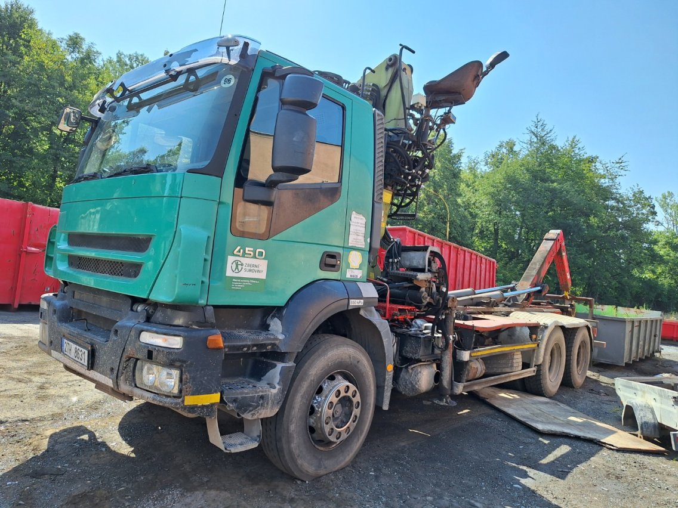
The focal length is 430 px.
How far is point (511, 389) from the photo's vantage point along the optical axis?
6844 mm

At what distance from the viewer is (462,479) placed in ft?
11.7

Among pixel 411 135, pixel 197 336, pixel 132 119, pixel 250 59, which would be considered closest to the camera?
pixel 197 336

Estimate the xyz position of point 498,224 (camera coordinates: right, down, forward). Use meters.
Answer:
(11.03, -2.04, 29.72)

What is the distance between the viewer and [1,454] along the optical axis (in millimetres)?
3256

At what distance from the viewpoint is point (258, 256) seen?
291 cm

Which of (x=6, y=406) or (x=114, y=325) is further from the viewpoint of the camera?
(x=6, y=406)

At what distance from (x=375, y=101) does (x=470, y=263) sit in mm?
4900

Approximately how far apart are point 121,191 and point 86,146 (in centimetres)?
146

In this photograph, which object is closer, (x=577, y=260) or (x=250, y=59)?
(x=250, y=59)

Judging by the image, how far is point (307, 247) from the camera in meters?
3.23

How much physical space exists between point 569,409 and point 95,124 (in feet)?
21.9

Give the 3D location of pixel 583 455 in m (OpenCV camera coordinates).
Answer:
(2.49, 2.05, 4.37)

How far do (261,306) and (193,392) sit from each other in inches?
29.6

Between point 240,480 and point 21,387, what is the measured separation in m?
3.12

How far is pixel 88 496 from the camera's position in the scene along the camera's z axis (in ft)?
9.16

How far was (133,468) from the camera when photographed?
3.21 m

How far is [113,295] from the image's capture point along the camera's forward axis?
3.02 meters

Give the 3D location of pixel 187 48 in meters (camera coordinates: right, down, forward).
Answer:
(-1.11, -1.50, 3.14)

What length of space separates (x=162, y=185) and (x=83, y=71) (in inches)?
1029

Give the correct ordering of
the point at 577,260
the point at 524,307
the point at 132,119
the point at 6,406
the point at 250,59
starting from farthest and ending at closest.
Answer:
the point at 577,260
the point at 524,307
the point at 6,406
the point at 132,119
the point at 250,59

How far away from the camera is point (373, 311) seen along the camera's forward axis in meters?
3.78

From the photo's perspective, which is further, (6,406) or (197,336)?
(6,406)
